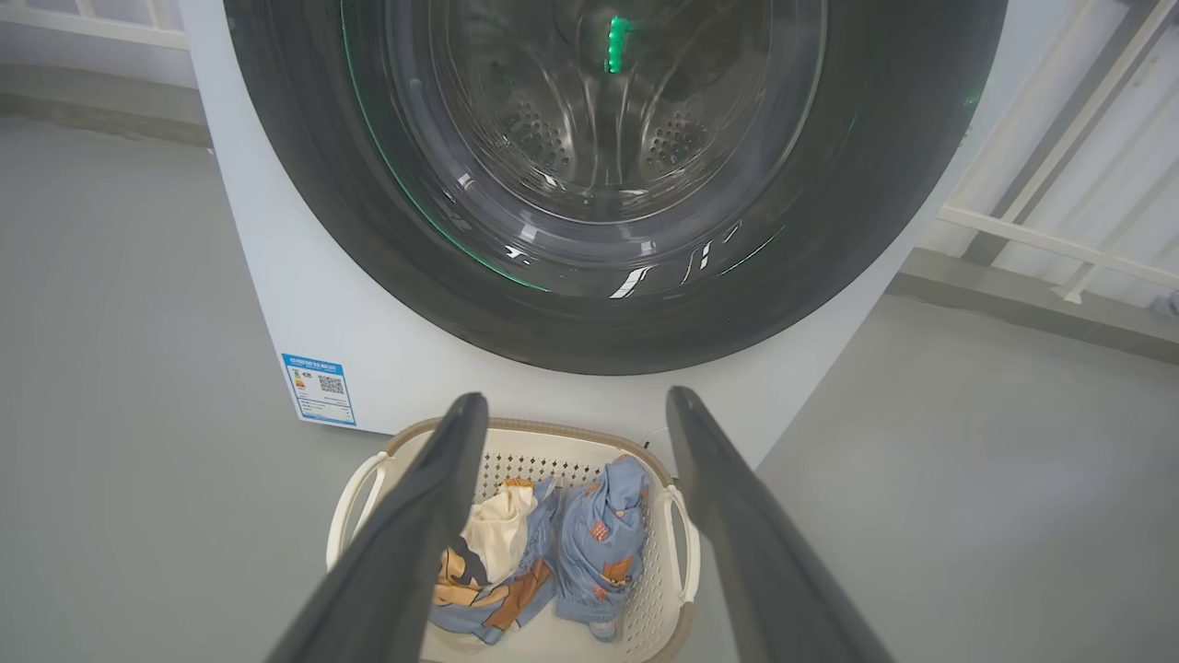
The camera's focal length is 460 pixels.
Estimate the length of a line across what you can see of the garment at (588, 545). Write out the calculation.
True size ≈ 8.2 cm
Edge pixels: (558, 543), (641, 551)
Size in the image = √((641 - 558)² + (551 - 543)²) = 83 px
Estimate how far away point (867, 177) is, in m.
0.31
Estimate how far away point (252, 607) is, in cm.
40.3
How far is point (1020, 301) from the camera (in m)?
1.22
